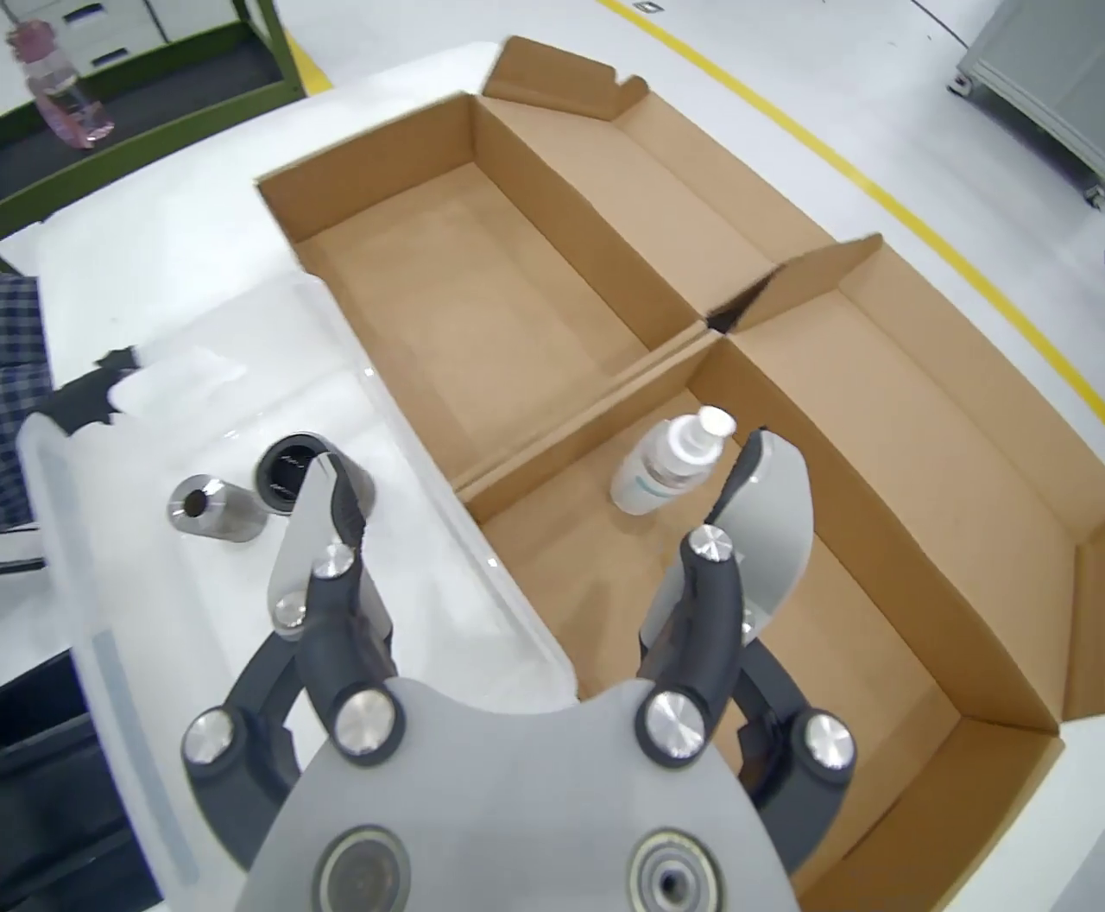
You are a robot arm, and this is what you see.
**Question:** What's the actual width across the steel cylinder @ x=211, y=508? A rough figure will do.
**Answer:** I'd put it at 38mm.

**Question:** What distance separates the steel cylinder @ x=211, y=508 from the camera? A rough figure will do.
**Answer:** Around 250mm.

